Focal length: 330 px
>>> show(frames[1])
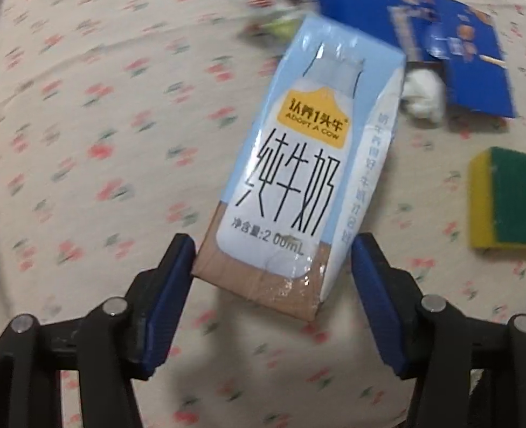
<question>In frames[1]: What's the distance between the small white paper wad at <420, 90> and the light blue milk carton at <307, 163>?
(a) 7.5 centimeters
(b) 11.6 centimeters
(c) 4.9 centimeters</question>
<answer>b</answer>
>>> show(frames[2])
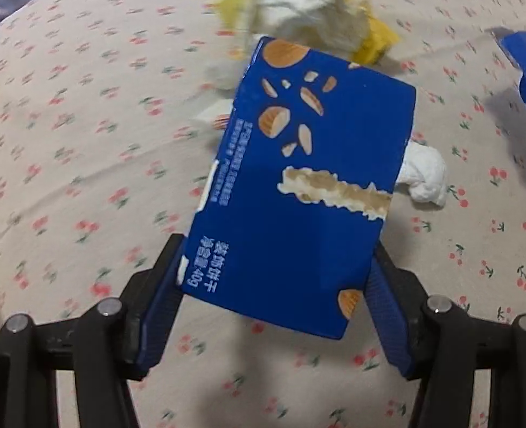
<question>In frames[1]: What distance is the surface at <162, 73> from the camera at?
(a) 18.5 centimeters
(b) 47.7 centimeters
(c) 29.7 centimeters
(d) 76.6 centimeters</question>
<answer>a</answer>
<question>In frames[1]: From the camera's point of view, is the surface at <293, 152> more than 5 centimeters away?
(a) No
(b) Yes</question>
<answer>b</answer>
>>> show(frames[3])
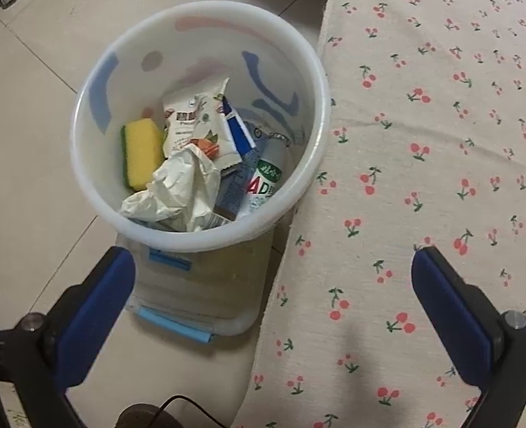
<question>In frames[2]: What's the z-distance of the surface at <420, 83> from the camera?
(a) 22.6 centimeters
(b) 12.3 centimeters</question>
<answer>a</answer>
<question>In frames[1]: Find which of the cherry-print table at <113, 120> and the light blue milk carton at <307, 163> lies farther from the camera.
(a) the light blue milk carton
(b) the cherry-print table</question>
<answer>b</answer>
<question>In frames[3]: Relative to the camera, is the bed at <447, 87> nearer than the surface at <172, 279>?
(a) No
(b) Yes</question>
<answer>b</answer>
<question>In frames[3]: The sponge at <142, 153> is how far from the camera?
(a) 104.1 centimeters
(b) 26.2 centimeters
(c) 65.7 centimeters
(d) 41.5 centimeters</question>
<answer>b</answer>
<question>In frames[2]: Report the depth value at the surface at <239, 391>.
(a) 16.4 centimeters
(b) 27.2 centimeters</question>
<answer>a</answer>
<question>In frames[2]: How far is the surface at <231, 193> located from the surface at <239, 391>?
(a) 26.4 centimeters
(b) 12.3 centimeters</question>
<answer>b</answer>
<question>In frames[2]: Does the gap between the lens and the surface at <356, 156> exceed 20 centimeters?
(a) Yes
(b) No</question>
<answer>b</answer>
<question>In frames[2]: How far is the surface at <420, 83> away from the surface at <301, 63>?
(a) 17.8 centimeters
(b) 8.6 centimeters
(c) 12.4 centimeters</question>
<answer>a</answer>
